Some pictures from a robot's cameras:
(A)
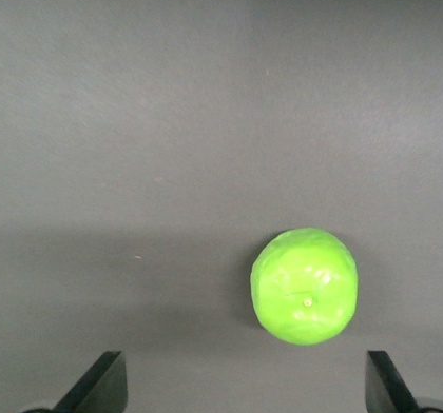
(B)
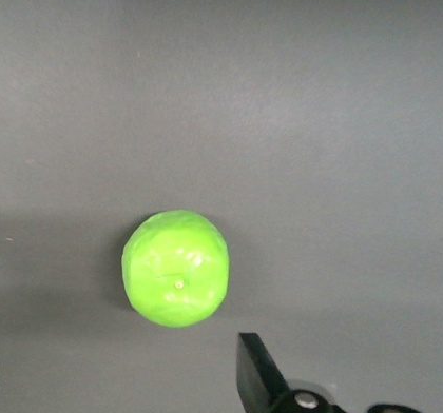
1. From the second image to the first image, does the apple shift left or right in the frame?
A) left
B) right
B) right
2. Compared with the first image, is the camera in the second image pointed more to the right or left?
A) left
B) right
B) right
